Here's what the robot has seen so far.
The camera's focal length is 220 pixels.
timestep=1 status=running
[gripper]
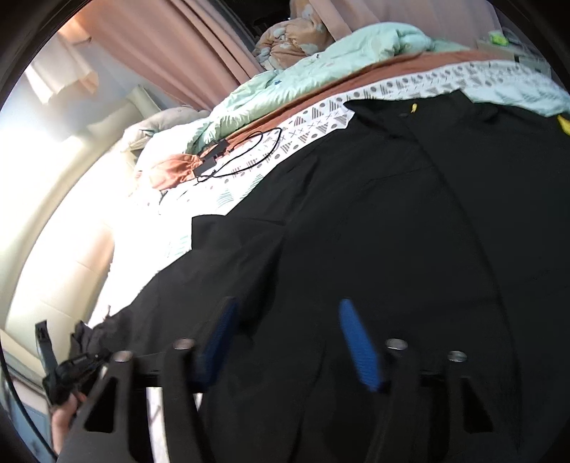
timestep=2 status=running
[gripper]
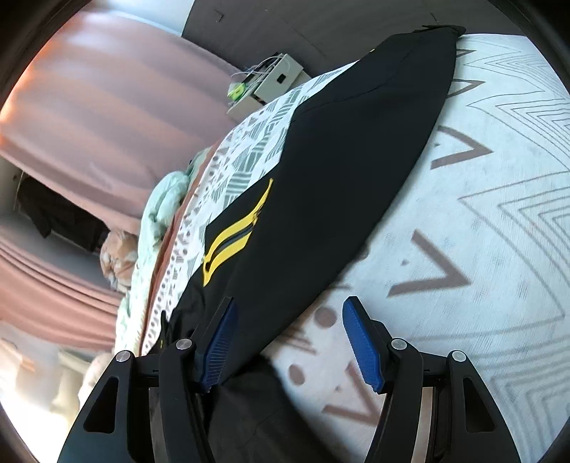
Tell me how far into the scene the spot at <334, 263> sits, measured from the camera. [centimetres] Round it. 13 cm.
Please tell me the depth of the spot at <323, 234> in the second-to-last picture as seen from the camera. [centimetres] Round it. 23 cm.
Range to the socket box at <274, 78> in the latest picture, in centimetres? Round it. 93 cm.
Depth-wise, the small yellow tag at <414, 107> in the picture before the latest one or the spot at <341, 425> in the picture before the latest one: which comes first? The spot at <341, 425> in the picture before the latest one.
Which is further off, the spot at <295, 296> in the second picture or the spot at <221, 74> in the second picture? The spot at <221, 74> in the second picture.
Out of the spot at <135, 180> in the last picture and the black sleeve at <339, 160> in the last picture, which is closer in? The black sleeve at <339, 160> in the last picture.
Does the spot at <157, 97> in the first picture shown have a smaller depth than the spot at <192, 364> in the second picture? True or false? False.
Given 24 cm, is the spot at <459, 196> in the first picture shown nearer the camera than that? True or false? True.
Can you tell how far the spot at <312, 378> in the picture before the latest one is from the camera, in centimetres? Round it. 15 cm.
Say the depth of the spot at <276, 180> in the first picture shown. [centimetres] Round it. 35 cm.
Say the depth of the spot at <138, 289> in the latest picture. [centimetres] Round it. 98 cm.
